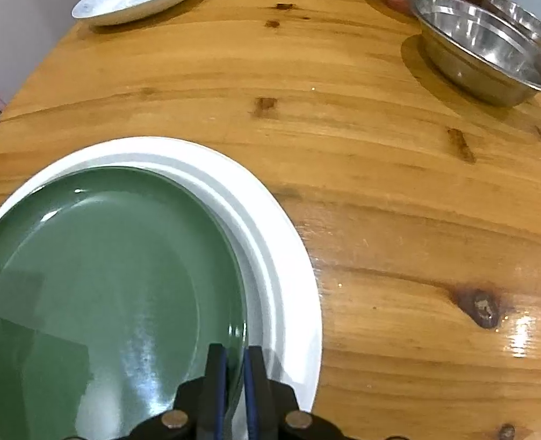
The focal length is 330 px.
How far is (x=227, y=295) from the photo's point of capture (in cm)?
13.3

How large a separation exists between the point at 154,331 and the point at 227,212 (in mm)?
65

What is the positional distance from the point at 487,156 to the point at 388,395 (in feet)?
0.576

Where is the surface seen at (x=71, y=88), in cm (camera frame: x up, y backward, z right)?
(13.5, -25.6, -18.4)

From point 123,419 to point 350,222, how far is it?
0.484 ft

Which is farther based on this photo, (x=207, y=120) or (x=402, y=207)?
(x=207, y=120)

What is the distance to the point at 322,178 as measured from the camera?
185mm

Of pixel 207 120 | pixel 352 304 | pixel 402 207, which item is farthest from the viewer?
pixel 207 120

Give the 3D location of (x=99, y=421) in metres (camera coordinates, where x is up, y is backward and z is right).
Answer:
(-0.091, -0.115, -0.078)

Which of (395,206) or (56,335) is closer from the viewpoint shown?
(56,335)

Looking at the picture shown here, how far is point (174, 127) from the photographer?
211mm

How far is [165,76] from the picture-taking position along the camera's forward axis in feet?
0.802

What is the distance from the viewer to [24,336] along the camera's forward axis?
13.4cm

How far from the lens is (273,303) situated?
0.130 m

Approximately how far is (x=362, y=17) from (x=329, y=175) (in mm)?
229

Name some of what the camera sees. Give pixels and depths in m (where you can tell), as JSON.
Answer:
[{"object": "large shiny steel bowl", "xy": [484, 48]}, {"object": "round varnished wooden desk", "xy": [420, 232], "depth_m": 0.167}, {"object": "wide round white plate", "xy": [285, 263], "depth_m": 0.137}, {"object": "smaller steel bowl", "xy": [525, 21]}]

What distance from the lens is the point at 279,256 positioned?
0.455ft

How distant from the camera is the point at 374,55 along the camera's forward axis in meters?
0.251
